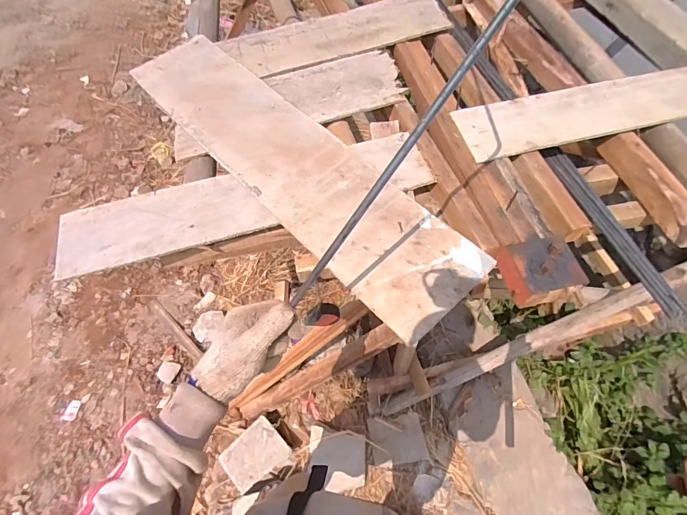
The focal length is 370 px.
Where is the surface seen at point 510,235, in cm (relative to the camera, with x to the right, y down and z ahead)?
(27.8, -3.7, 62.3)

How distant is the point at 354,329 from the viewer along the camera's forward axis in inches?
60.20

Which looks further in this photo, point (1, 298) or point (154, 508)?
point (1, 298)

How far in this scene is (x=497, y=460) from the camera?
1.313m

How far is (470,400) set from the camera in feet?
4.622

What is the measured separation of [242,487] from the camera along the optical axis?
126.4cm

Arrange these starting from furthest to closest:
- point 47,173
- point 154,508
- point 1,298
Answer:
point 47,173 → point 1,298 → point 154,508

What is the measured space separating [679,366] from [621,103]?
1.340 m

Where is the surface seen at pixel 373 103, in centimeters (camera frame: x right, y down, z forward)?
(6.6, -33.5, 81.2)

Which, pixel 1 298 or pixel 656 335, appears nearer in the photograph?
pixel 656 335

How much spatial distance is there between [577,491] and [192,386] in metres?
1.438

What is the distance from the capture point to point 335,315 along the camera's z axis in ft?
2.621

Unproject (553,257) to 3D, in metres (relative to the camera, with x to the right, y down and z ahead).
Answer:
(0.327, 0.000, 0.580)

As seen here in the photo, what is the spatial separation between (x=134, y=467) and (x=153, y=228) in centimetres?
40.9

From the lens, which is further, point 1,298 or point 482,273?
point 1,298

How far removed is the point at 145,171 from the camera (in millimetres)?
2176

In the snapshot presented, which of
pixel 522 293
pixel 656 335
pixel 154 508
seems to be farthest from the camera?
pixel 656 335

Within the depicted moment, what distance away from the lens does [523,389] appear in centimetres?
144.5

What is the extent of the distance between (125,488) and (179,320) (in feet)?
4.683

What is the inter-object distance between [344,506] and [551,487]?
119.0 cm

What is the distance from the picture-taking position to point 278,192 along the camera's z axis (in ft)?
2.269

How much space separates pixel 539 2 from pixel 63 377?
2.179m

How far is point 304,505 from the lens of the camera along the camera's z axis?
456 millimetres
